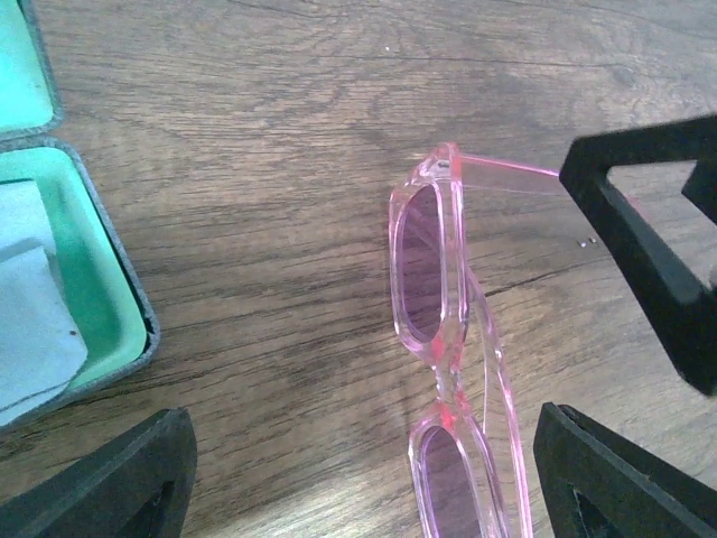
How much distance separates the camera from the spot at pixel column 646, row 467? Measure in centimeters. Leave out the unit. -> 6
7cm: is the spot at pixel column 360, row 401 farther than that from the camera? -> yes
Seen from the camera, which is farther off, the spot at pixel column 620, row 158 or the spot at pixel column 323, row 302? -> spot at pixel column 323, row 302
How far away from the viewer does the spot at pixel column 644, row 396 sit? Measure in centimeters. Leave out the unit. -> 20
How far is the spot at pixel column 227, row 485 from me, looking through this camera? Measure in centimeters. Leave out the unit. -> 13
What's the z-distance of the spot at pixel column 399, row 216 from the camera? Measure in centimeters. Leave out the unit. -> 17
